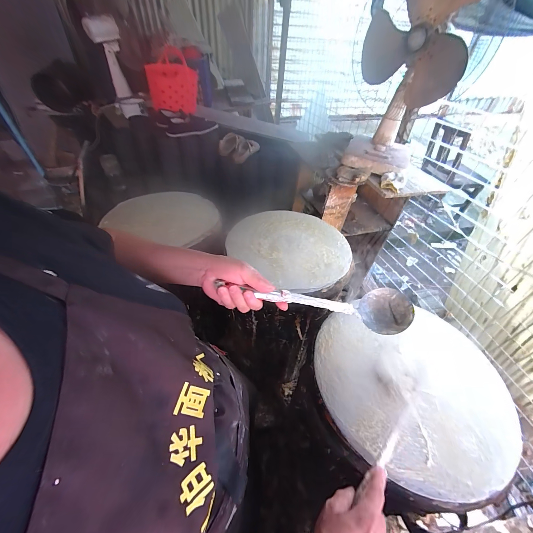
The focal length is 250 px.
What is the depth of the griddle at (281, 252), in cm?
77.2
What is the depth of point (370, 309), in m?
0.397
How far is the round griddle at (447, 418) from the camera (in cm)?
48.7
